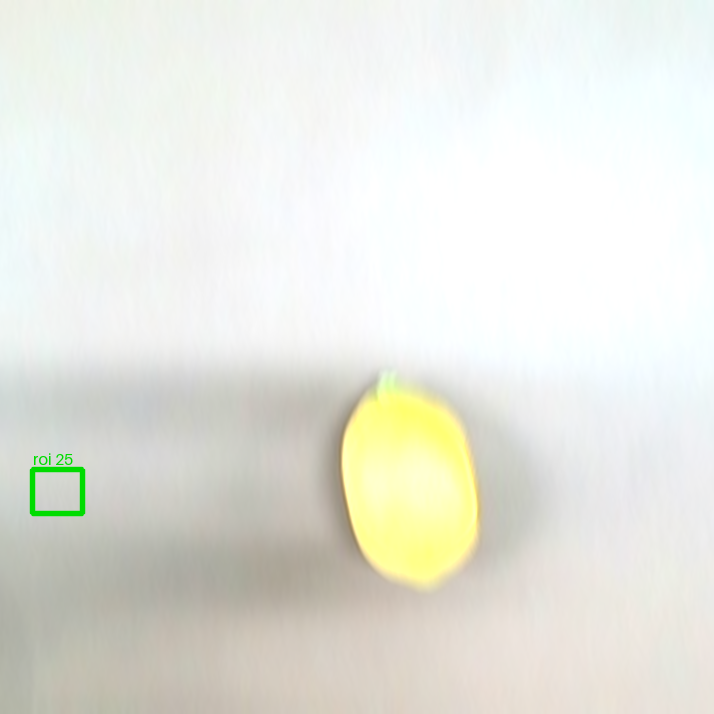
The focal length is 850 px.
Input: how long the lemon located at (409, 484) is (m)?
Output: 0.091m
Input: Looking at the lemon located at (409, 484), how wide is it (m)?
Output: 0.059m
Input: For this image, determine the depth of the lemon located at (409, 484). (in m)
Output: 0.382m
